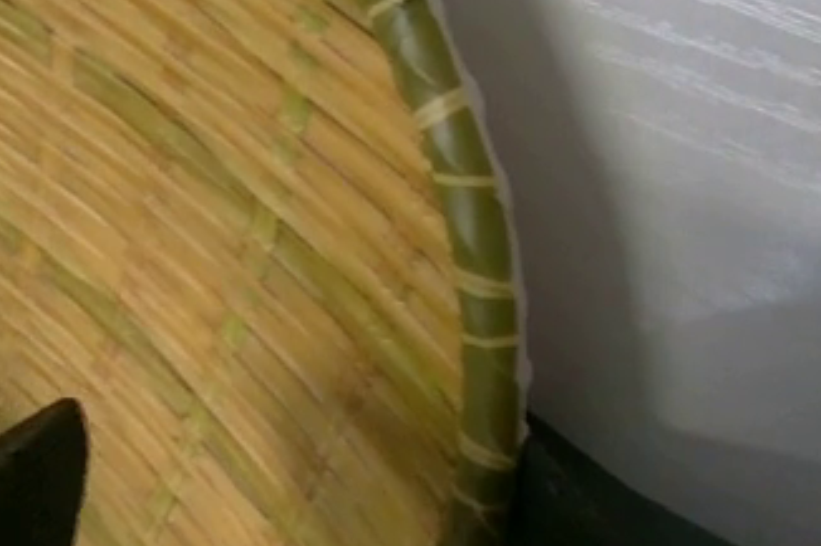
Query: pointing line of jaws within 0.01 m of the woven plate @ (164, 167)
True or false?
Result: false
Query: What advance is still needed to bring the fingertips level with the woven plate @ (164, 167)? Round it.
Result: about 4 cm
